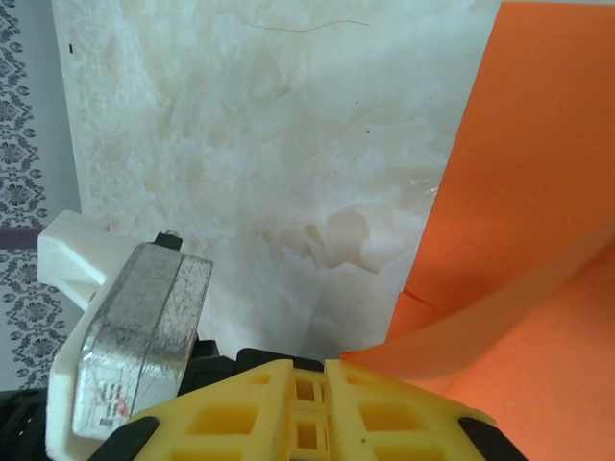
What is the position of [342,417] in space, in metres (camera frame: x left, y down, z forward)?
(-0.006, 0.031, 0.064)

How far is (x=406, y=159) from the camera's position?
13.7 cm

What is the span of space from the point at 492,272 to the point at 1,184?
629 mm

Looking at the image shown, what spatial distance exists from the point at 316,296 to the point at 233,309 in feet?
0.272

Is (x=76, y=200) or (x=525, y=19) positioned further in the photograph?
(x=76, y=200)

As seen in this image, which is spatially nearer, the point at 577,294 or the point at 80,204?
the point at 577,294

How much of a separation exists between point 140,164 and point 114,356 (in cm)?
28.7

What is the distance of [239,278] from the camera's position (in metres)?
0.235

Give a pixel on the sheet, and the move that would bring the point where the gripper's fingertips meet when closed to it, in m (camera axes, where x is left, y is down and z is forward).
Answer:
(538, 144), offset (-0.064, -0.060, 0.011)

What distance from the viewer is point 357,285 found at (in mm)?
163

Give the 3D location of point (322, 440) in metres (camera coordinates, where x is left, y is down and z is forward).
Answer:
(-0.003, 0.045, 0.082)

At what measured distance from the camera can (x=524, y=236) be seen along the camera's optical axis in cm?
11.0

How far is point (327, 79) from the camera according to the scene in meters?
0.159

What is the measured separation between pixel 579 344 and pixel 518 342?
0.65 inches

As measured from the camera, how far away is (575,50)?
0.096 metres

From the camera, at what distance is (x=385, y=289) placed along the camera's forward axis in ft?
0.500

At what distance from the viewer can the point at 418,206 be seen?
137 millimetres

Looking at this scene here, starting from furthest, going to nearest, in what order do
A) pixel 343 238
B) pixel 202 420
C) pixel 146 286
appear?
pixel 343 238 > pixel 146 286 > pixel 202 420
